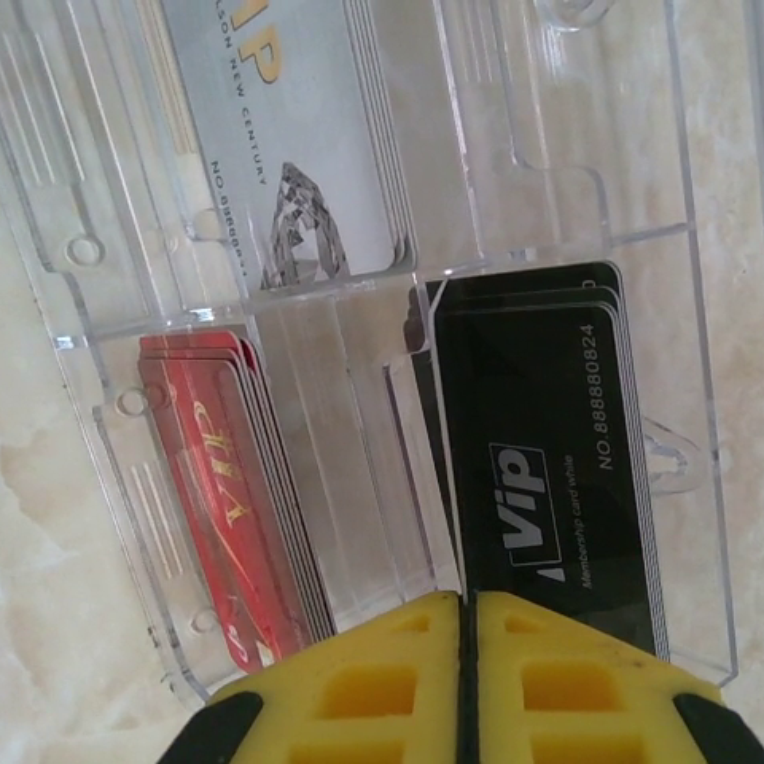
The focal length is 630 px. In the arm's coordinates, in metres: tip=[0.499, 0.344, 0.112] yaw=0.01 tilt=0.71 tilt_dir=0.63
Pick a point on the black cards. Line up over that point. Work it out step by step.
Black cards: at (546, 446)
Spot straight below the gripper: (263, 500)
Offset right in the picture ≈ 0.027 m
Offset up in the picture ≈ 0.023 m
Picture right, in the arm's axes = (cos(yaw), sin(yaw)) = (cos(0.01), sin(0.01)) = (1.000, 0.010)
Picture up, in the arm's axes = (-sin(yaw), cos(yaw)) = (-0.010, 1.000)
Move = offset right · picture right + offset up · picture up = 0.027 · (1.000, 0.010) + 0.023 · (-0.010, 1.000) = (0.027, 0.023) m
Goal = tip + move = (0.499, 0.344) + (0.027, 0.023) = (0.526, 0.367) m
Length of the move = √(0.027² + 0.023²) = 0.035 m
Lined up already (within 0.02 m)? 0.035 ≥ 0.02, so no
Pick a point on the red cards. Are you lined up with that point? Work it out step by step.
Red cards: at (220, 478)
Spot straight below the gripper: (263, 500)
Offset right in the picture ≈ -0.020 m
Offset up in the picture ≈ 0.014 m
Picture right, in the arm's axes = (cos(yaw), sin(yaw)) = (cos(0.01), sin(0.01)) = (1.000, 0.010)
Picture up, in the arm's axes = (-sin(yaw), cos(yaw)) = (-0.010, 1.000)
Move = offset right · picture right + offset up · picture up = -0.020 · (1.000, 0.010) + 0.014 · (-0.010, 1.000) = (-0.020, 0.014) m
Goal = tip + move = (0.499, 0.344) + (-0.020, 0.014) = (0.479, 0.358) m
Length of the move = √((-0.020)² + 0.014²) = 0.024 m
Lined up (within 0.02 m)? 0.024 ≥ 0.02, so no
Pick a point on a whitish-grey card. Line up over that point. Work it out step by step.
Whitish-grey card: at (276, 144)
Spot straight below the gripper: (263, 500)
Offset right in the picture ≈ -0.014 m, ignoring height (the point only appears right of the landing spot because of the viewpoint)
Offset up in the picture ≈ 0.079 m
Picture right, in the arm's axes = (cos(yaw), sin(yaw)) = (cos(0.01), sin(0.01)) = (1.000, 0.010)
Picture up, in the arm's axes = (-sin(yaw), cos(yaw)) = (-0.010, 1.000)
Move = offset right · picture right + offset up · picture up = -0.014 · (1.000, 0.010) + 0.079 · (-0.010, 1.000) = (-0.015, 0.079) m
Goal = tip + move = (0.499, 0.344) + (-0.015, 0.079) = (0.484, 0.423) m
Length of the move = √((-0.015)² + 0.079²) = 0.080 m
Lined up already (within 0.02 m)? 0.080 ≥ 0.02, so no
